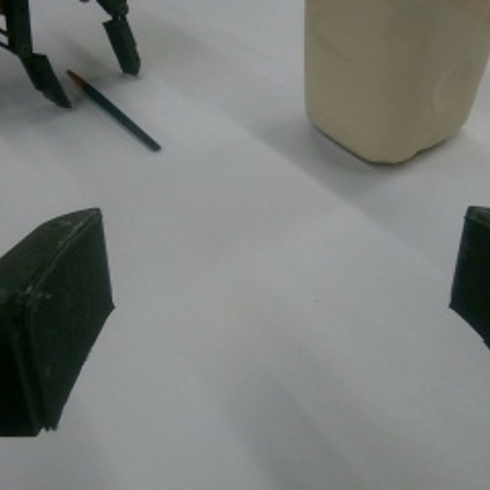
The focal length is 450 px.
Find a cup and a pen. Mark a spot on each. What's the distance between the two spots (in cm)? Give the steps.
Cup: pixel (397, 70), depth ~ 21.3 cm
Pen: pixel (119, 111), depth ~ 31.9 cm
Offset across the image ~ 16.5 cm
Depth offset = 31.9 - 21.3 = 10.6 cm
Straight-line distance = sqrt(offset across the image**2 + depth offset**2) = sqrt(16.5**2 + 10.6**2) = 19.6 cm
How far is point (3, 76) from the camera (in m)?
0.378
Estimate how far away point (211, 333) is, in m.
0.192
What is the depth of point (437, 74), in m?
0.220
